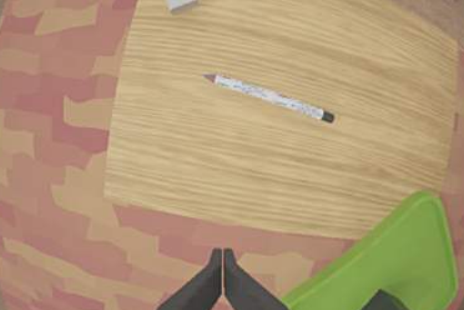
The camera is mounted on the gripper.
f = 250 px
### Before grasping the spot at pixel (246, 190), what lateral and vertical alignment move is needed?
Right: 2.4 cm and up: 1.3 cm

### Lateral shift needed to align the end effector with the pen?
Right: 4.4 cm

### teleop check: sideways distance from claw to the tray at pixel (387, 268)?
Right: 22.0 cm

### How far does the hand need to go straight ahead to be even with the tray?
About 11.5 cm

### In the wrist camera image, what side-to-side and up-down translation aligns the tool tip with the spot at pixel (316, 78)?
Right: 9.5 cm and up: 12.7 cm

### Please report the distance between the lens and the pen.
About 22.6 cm

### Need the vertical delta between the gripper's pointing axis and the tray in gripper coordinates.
Down: 10.2 cm

